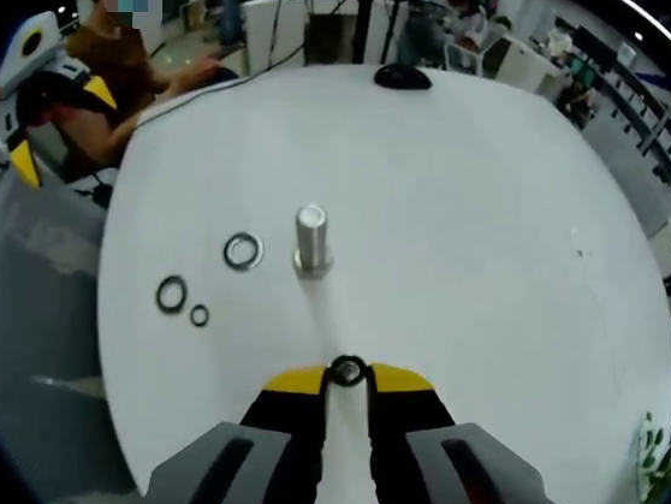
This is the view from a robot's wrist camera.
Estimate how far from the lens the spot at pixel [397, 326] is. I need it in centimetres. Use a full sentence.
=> Along the camera's viewing axis, the spot at pixel [397, 326] is 18.9 cm out.
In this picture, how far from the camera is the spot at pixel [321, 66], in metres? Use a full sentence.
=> The distance between the lens and the spot at pixel [321, 66] is 0.388 m.
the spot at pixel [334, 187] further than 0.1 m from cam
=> yes
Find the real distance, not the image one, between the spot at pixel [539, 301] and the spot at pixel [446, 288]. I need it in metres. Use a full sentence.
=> The 3D distance between the spot at pixel [539, 301] and the spot at pixel [446, 288] comes to 0.123 m.
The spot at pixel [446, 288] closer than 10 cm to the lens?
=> no
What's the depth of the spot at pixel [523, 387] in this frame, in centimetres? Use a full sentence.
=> In this image, the depth of the spot at pixel [523, 387] is roughly 16.5 cm.
